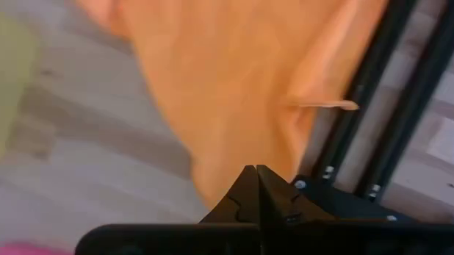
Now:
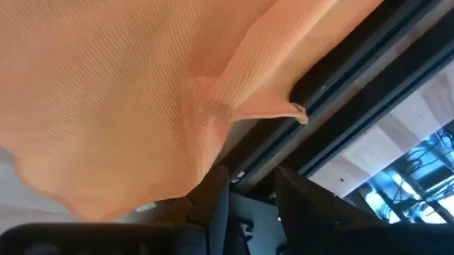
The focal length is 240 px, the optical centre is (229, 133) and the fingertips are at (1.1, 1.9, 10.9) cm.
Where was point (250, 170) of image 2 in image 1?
[335, 164]
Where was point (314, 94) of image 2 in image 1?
[356, 91]
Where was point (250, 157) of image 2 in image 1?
[330, 152]
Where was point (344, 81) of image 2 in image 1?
[373, 79]
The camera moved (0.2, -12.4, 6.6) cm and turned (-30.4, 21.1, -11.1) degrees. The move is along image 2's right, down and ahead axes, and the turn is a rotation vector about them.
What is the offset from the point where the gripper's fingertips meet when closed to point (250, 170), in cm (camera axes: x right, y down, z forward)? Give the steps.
Same point in image 1: (335, 164)
Lens distortion: small
With the camera's turn undone = (335, 164) rotated by (30.4, -21.1, 11.1) degrees = (247, 45)
Disparity in y = 45 - 170 = -125 px
Pixels from centre = 45 - 133 = -88 px
Depth = (focal length × move down - pixels from centre × move ahead) / disparity = (240 × (-12.4) - (-88) × 6.6) / (-125) = (-2976 - (-580.8)) / (-125) = -2395.2 / (-125) = 19.2 cm
Right of the camera = (x - centre x) × depth / focal length = (250 - 229) × 19.2 / 240 = 1.7 cm
Down from the camera = (y - centre y) × depth / focal length = (170 - 133) × 19.2 / 240 = 3.0 cm
From the fingertips = (right, down, depth) - fingertips = (1.7, 3.0, 19.2) - (1.1, 1.9, 10.9) = (0.6, 1.1, 8.3) cm
Between the fingers? no
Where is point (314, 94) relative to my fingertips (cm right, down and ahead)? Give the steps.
Same point in image 1: (356, 91)
Lens distortion: small
With the camera's turn undone = (356, 91) rotated by (30.4, -21.1, 11.1) degrees = (292, -30)
Disparity in y = -30 - 94 = -124 px
Pixels from centre = -30 - 133 = -163 px
Depth = (focal length × move down - pixels from centre × move ahead) / disparity = (240 × (-12.4) - (-163) × 6.6) / (-124) = (-2976 - (-1075.8)) / (-124) = -1900.2 / (-124) = 15.3 cm
Right of the camera = (x - centre x) × depth / focal length = (314 - 229) × 15.3 / 240 = 5.4 cm
Down from the camera = (y - centre y) × depth / focal length = (94 - 133) × 15.3 / 240 = -2.5 cm
From the fingertips = (right, down, depth) - fingertips = (5.4, -2.5, 15.3) - (1.1, 1.9, 10.9) = (4.3, -4.4, 4.4) cm
Between the fingers? no
